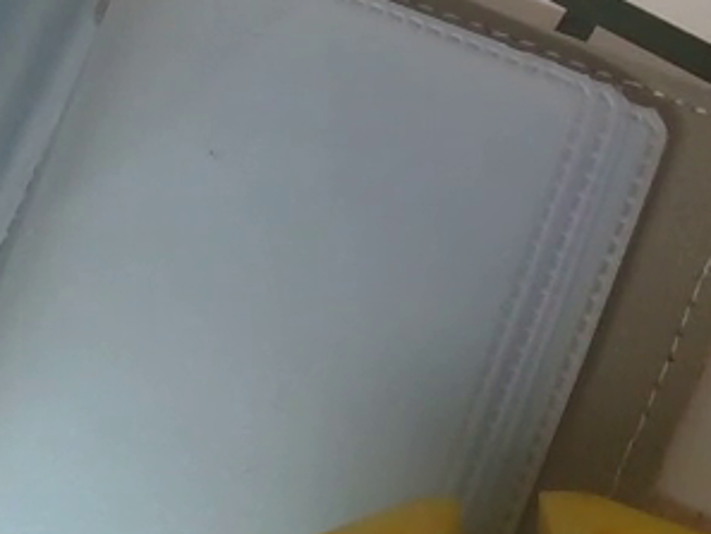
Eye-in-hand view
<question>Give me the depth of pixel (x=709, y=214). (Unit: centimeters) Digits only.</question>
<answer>9.7</answer>
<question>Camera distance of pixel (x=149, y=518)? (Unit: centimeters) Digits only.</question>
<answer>10.4</answer>
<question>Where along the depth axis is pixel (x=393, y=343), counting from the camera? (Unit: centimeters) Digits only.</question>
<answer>9.8</answer>
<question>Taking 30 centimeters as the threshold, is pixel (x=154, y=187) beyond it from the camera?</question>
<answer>no</answer>
